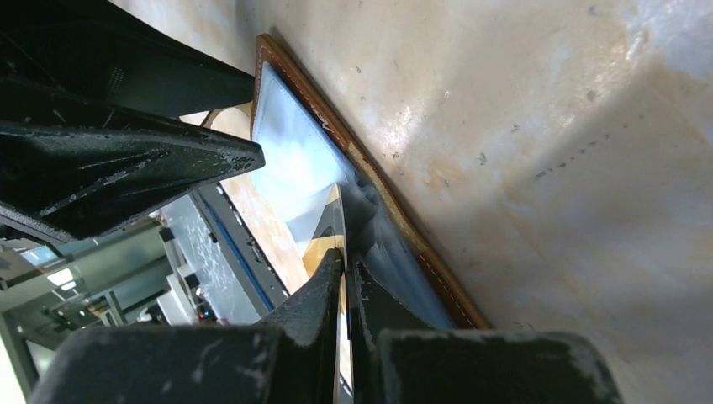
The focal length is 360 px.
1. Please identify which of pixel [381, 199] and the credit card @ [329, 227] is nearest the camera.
pixel [381, 199]
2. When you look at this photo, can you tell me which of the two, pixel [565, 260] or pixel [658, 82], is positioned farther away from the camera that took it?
pixel [565, 260]
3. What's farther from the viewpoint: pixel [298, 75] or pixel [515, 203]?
pixel [298, 75]
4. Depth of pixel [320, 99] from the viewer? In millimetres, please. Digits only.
132
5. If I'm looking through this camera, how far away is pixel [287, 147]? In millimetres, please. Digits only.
161
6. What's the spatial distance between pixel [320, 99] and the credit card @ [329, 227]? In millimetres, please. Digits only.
57
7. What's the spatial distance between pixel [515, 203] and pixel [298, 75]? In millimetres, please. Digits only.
89
